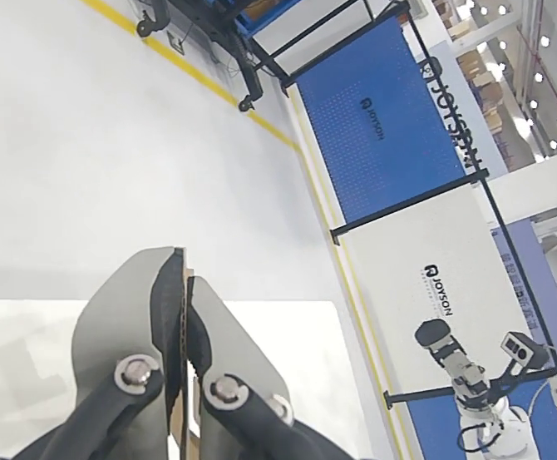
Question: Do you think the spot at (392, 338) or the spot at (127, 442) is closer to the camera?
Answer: the spot at (127, 442)

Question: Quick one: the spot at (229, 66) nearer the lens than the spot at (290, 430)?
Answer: no

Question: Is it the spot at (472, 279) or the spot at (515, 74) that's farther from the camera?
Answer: the spot at (515, 74)

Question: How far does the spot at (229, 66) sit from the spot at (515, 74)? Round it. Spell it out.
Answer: three hundred eighty centimetres

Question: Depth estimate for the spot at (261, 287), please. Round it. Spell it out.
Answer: two hundred eleven centimetres

